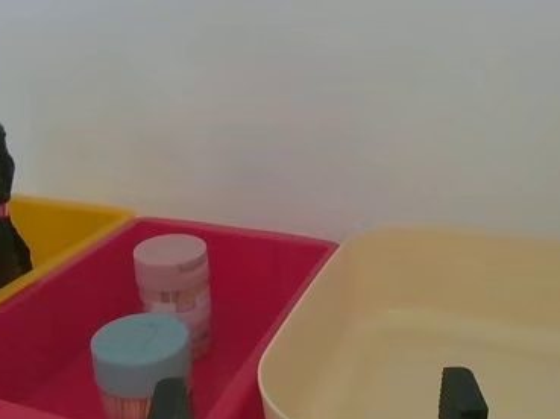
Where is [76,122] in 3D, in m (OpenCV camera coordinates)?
(-0.194, -0.082, 0.582)

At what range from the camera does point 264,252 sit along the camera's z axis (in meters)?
0.457

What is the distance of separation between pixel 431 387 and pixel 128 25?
383 mm

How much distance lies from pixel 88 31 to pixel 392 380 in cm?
39.1

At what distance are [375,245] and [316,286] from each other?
10.6cm

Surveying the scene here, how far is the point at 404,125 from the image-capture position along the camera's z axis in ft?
1.539

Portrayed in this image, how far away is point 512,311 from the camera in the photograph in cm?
45.4

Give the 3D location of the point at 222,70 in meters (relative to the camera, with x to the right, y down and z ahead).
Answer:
(-0.047, -0.114, 0.506)

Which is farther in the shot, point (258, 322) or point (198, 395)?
point (258, 322)

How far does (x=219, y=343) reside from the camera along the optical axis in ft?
1.446

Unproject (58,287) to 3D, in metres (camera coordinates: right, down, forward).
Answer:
(-0.151, 0.054, 0.405)

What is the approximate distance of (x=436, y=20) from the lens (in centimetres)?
43.1

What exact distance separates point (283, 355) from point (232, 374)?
0.321ft

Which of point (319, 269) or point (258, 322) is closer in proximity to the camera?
point (319, 269)

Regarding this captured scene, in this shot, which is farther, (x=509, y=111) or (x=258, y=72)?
(x=258, y=72)

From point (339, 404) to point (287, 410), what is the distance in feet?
0.201

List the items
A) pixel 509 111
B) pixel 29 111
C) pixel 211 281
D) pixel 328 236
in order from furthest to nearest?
pixel 29 111 → pixel 328 236 → pixel 211 281 → pixel 509 111

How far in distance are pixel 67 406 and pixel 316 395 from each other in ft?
0.530

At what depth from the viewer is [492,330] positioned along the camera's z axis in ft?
1.501

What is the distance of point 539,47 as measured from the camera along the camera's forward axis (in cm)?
41.3

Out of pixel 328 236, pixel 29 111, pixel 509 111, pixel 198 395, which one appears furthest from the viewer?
pixel 29 111

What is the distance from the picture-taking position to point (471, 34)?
1.398 feet

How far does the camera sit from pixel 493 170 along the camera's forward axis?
1.493 ft
